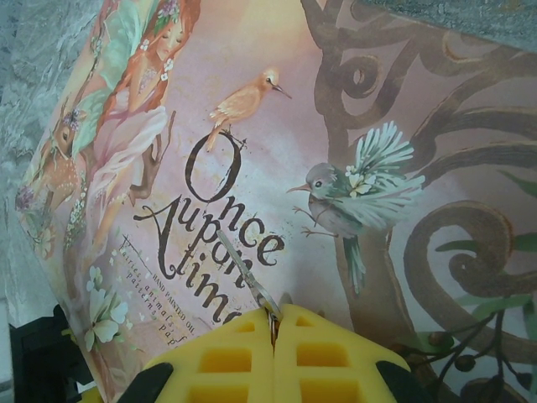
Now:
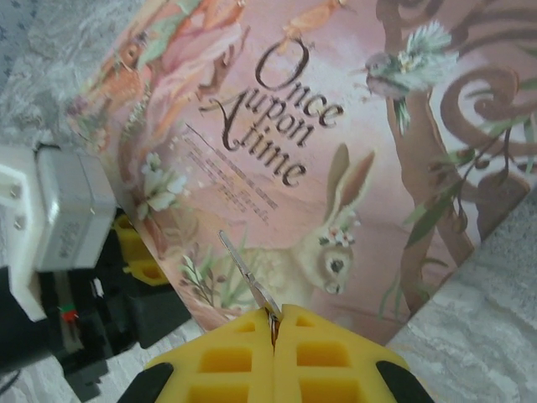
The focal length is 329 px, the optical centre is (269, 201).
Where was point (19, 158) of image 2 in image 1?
out of view
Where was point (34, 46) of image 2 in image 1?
[18, 72]
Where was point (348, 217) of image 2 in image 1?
hidden
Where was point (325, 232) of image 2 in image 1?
hidden
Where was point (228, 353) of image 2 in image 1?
on the gripper
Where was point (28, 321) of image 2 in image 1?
out of view
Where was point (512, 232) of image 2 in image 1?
out of view
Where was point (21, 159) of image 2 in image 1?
out of view
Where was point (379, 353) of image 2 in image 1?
on the gripper
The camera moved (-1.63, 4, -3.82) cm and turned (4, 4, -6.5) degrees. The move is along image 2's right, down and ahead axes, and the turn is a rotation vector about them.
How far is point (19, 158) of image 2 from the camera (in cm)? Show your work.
Same point in image 1: out of view, so can't triangulate
Depth ≈ 13.5 cm
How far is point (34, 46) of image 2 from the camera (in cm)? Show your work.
Same point in image 1: (18, 72)
Lens distortion: small
Without the rotation = (18, 72) rotated by (-4, -4, 6.5) degrees = (3, 62)
Disparity in x = 3 - 34 = -31 px
Pixels from centre = 3 - 269 = -266 px
Depth = (focal length * move right - pixels from centre * move ahead) / disparity = (329 * (-1.63) - (-266) * (-3.82)) / (-31) = (-536.27 - 1016.12) / (-31) = -1552.39 / (-31) = 50.1 cm
